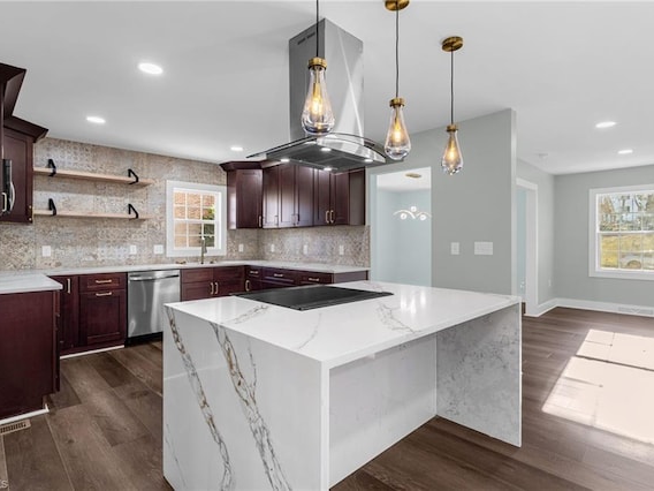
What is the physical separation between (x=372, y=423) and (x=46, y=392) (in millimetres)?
2372

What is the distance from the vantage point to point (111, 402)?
275 cm

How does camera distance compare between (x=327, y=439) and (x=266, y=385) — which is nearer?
(x=327, y=439)

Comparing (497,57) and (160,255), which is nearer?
(497,57)

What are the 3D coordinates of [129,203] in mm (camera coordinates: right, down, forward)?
(-2589, -552, 4731)

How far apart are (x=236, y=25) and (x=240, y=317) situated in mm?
1650

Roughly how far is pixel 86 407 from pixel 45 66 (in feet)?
8.06

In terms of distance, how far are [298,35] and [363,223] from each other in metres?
2.64

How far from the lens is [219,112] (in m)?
3.40

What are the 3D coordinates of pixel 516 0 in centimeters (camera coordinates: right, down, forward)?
(96, -124, 182)

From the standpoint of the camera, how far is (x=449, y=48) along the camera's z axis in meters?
2.25

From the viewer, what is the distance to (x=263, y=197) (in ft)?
18.2

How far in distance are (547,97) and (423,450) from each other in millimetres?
2960

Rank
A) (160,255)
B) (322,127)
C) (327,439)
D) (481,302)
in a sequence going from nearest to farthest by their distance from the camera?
(327,439), (322,127), (481,302), (160,255)

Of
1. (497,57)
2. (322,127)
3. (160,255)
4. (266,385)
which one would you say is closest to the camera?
(266,385)

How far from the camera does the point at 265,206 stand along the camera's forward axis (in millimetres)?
5520

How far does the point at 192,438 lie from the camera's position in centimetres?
166

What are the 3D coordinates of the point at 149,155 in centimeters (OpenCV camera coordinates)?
(-242, -123, 491)

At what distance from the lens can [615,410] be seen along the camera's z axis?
2641 mm

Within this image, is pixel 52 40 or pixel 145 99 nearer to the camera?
pixel 52 40

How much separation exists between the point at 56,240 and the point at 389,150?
416cm

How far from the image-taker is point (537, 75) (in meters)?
2.66

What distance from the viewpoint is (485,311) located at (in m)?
1.79
